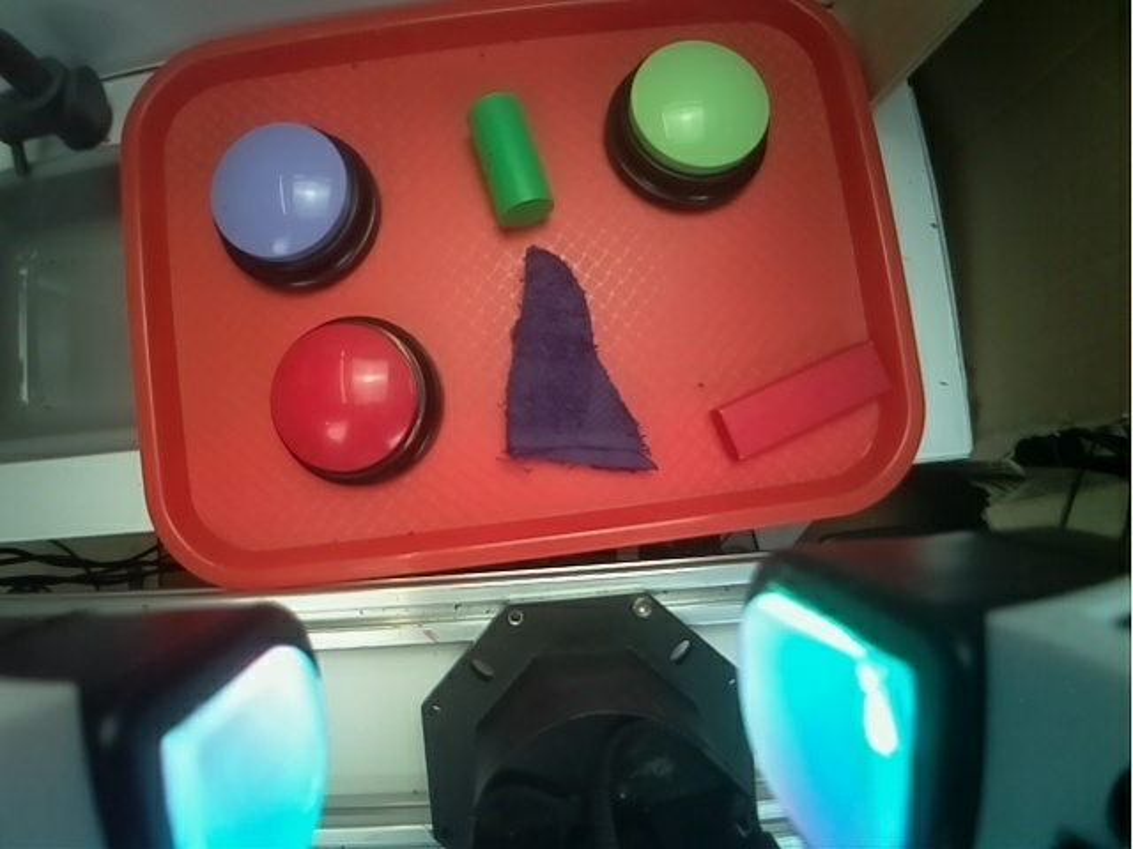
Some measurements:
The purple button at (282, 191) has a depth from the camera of 28 centimeters.
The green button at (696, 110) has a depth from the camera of 28 centimeters.
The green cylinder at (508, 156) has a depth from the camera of 28 centimeters.
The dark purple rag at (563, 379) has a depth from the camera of 29 centimeters.
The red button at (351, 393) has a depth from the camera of 28 centimeters.
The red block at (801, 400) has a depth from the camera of 30 centimeters.
